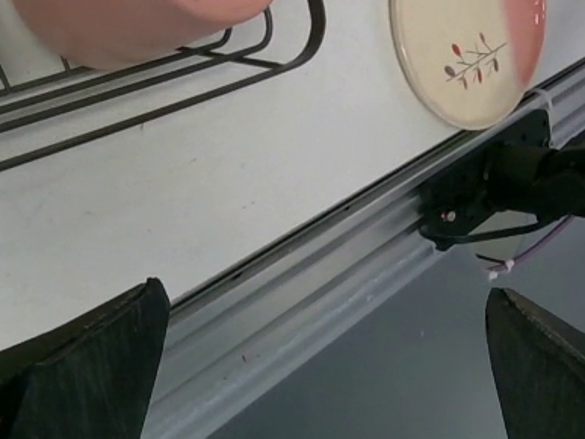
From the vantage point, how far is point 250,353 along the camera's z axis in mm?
431

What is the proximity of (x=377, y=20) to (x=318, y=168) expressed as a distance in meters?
0.126

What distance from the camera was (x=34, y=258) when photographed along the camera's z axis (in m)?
0.338

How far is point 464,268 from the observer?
571 mm

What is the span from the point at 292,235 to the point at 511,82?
281 mm

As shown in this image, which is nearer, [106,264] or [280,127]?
[106,264]

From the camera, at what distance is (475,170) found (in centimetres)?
54.2

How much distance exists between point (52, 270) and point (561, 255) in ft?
1.871

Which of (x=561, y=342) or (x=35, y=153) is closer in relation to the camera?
(x=561, y=342)

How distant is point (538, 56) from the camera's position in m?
0.573

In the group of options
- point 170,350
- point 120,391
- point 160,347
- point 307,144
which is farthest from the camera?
point 307,144

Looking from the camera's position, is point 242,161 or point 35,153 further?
point 242,161

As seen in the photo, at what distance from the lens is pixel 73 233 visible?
1.142 ft

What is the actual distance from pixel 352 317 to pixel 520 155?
21.3 cm

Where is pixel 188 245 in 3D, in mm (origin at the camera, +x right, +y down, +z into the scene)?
(-67, 17, 392)

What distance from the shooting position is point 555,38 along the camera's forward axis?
610mm

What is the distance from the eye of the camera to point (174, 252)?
0.387 meters

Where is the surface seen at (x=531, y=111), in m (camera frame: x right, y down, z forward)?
(0.247, -0.112, 0.593)

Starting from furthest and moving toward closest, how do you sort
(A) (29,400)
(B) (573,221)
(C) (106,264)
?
(B) (573,221), (C) (106,264), (A) (29,400)

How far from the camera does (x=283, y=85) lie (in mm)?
415

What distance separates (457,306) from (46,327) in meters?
0.377

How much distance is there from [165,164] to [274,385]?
18.8 cm

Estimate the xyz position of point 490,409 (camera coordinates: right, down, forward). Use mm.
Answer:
(222, 213, 642)
